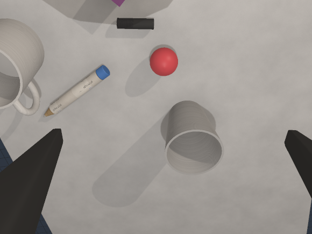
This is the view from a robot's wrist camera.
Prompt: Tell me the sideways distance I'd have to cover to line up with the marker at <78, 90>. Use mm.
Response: left by 110 millimetres

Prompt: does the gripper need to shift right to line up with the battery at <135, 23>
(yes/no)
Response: no

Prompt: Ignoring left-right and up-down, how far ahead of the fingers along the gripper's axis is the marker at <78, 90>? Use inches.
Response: 12.1 inches

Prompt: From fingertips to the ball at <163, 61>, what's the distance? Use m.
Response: 0.305 metres

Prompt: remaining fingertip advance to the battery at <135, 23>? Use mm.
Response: 312 millimetres

